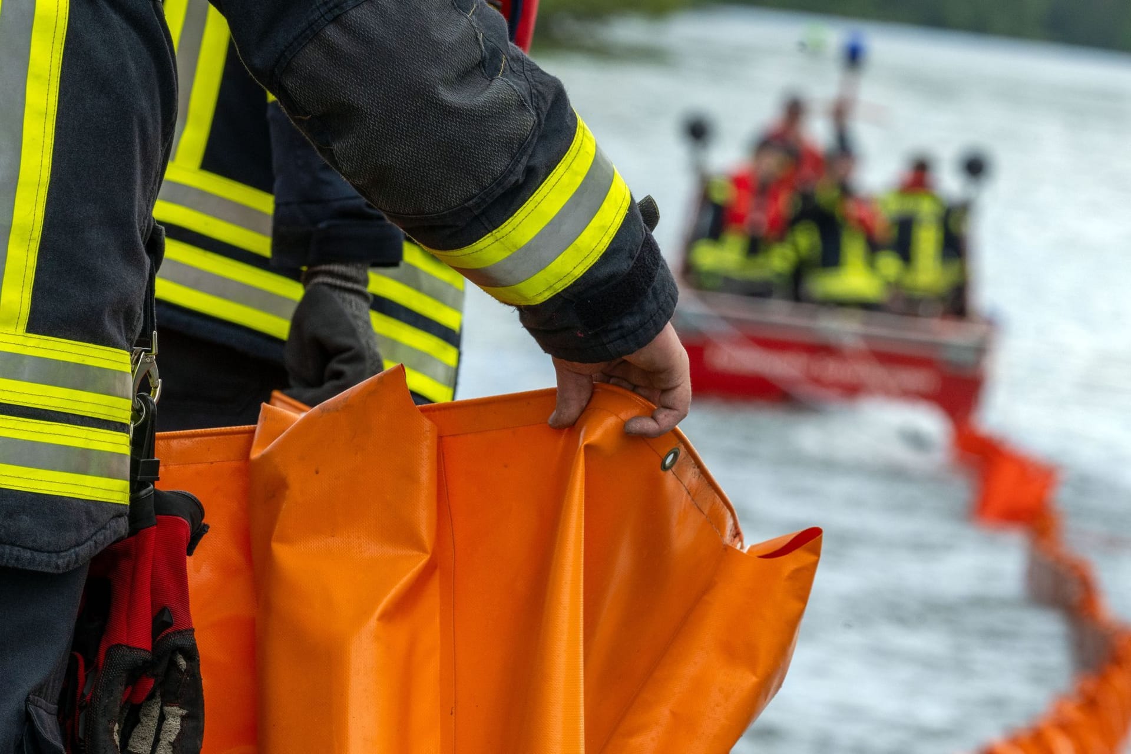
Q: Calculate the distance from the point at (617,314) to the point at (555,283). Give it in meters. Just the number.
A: 0.08
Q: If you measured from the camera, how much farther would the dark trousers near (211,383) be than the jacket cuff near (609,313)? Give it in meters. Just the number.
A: 0.53
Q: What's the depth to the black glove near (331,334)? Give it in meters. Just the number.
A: 2.84
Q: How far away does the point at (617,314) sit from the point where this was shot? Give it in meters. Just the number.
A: 2.43
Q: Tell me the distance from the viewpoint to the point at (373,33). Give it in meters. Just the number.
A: 2.26
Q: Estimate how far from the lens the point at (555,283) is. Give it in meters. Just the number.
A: 2.40
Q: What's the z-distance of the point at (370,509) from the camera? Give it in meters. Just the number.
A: 2.56
